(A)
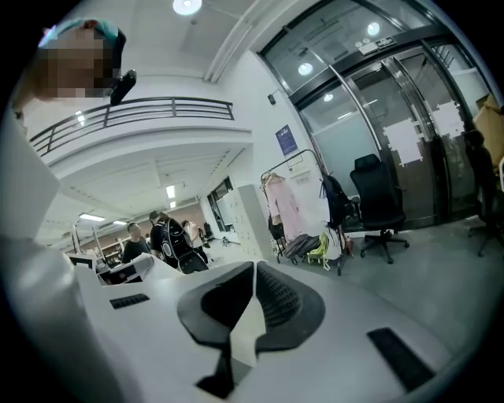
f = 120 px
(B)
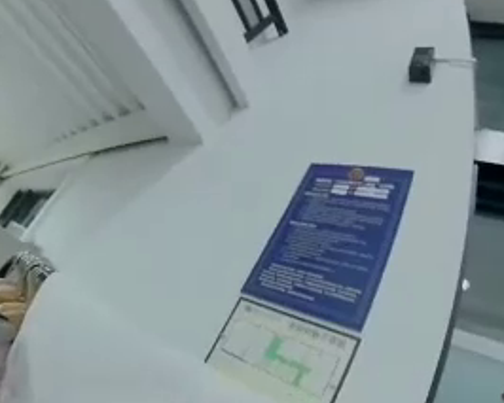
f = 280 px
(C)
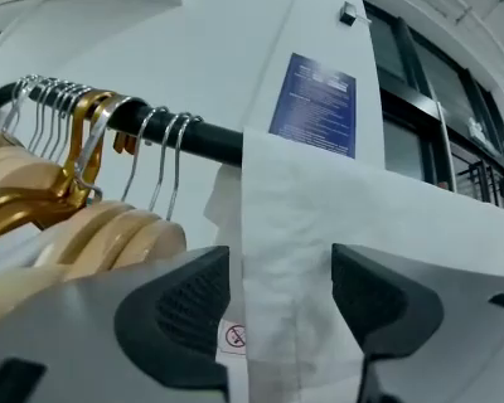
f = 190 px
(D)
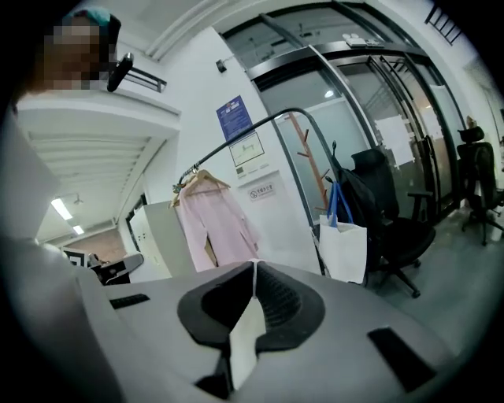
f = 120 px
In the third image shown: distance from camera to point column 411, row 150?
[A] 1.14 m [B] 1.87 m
[A] 1.14 m

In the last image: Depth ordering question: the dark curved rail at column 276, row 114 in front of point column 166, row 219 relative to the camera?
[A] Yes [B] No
[A] Yes

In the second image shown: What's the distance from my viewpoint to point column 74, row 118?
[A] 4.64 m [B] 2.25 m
[B] 2.25 m

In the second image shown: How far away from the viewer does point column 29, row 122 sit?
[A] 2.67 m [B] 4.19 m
[A] 2.67 m

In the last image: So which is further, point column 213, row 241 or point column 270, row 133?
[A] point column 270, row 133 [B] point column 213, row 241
[A] point column 270, row 133

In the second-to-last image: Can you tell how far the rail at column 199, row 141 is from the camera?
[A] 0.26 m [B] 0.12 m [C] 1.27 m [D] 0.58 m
[B] 0.12 m

